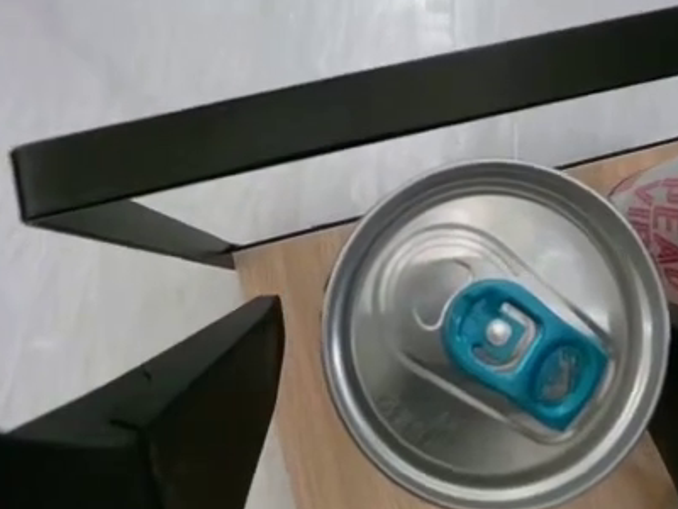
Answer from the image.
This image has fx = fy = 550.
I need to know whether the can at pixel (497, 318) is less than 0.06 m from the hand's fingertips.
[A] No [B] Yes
[B] Yes

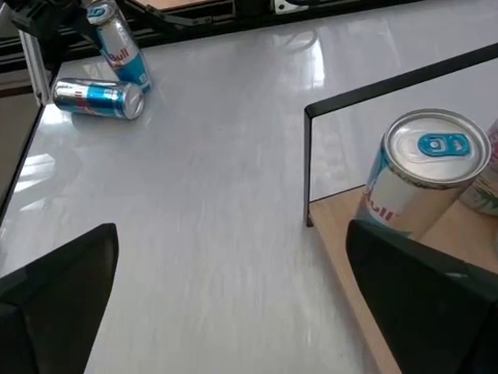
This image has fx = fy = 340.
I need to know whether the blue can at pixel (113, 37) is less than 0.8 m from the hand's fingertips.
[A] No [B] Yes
[B] Yes

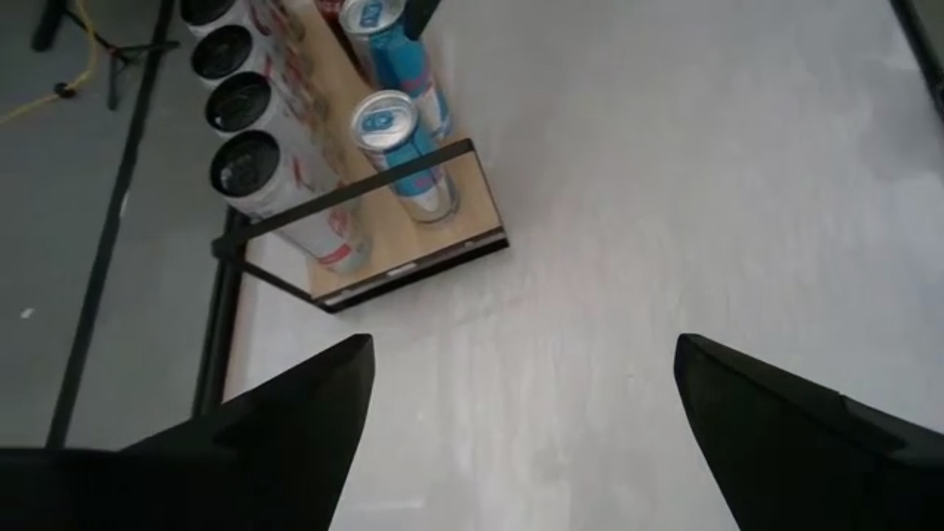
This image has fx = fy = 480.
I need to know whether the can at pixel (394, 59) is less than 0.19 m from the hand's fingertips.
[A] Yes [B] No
[B] No

